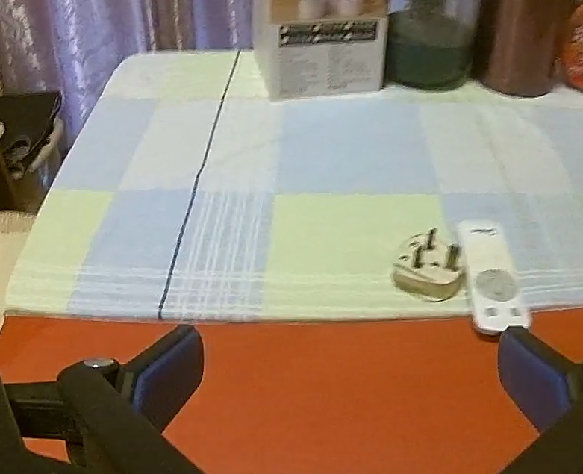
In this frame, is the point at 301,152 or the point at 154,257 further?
the point at 301,152

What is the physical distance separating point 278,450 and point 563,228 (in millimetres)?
311

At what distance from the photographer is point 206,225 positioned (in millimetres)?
462

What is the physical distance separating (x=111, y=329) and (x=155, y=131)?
25.8cm

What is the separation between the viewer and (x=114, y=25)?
4.851ft

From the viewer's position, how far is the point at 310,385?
34.7cm

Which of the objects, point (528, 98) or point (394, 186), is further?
point (528, 98)

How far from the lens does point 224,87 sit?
0.639 metres

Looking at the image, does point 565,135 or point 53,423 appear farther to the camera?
point 565,135

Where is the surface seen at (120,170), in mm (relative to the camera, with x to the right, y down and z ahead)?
(-166, -62, 520)

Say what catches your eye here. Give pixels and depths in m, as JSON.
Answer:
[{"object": "checked cloth", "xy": [337, 202], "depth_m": 0.481}, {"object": "bench", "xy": [337, 396], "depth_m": 0.340}]

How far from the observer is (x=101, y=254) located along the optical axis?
436 mm

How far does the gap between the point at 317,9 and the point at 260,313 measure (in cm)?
33.5

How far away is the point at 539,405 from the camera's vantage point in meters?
0.110

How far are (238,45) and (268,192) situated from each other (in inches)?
44.71

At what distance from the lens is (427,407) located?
330mm

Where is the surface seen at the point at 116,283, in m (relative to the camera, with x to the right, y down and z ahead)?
(-0.135, 0.036, 0.413)

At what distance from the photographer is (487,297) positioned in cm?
37.7
